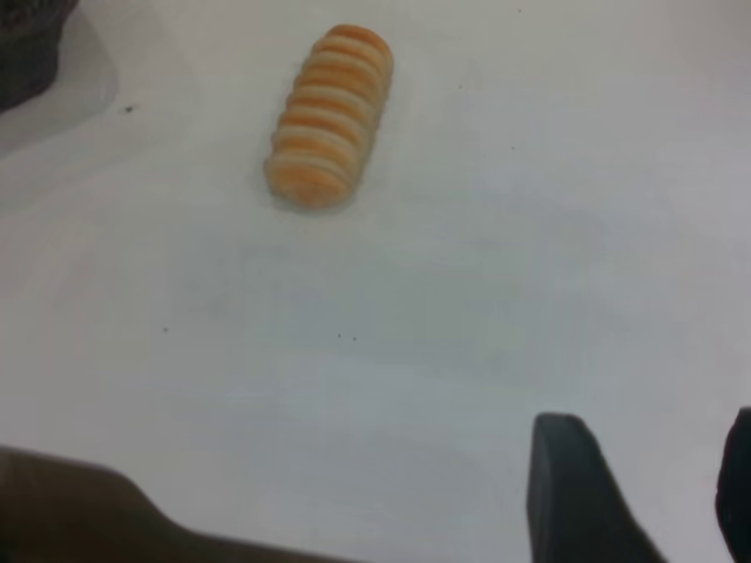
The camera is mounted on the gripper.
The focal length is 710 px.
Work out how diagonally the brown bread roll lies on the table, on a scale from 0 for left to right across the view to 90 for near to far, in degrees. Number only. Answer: 77
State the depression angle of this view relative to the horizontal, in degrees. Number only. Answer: 63
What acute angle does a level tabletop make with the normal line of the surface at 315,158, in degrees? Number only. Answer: 81
